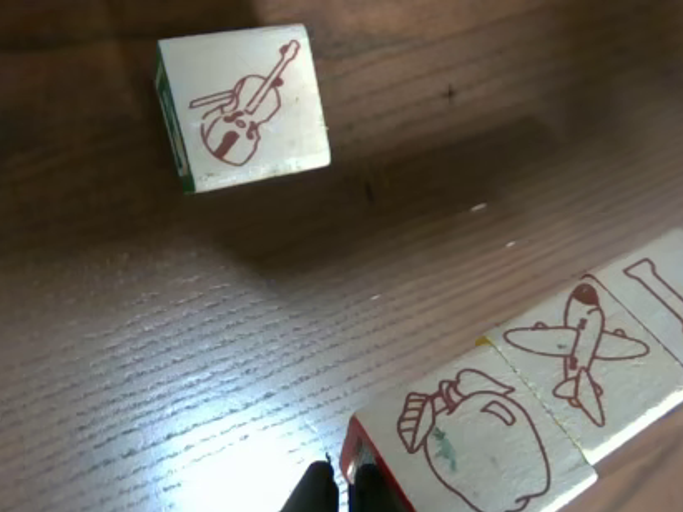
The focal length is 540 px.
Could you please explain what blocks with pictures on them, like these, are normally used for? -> They are normally used as toys for children to play and learn with.
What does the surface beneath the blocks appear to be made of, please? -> Wood
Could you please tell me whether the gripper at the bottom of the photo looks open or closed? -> Closed, or nearly so
Move the end effector until it points at the loose violin cube near (x=241, y=108) — how far in each direction, sideways and vertical? Round it. -> left 2 cm, then up 6 cm
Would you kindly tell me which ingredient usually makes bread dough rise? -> Yeast
Forward gap along the approach axis between gripper tips and the loose violin cube near (x=241, y=108)? Round it. -> approximately 5 cm
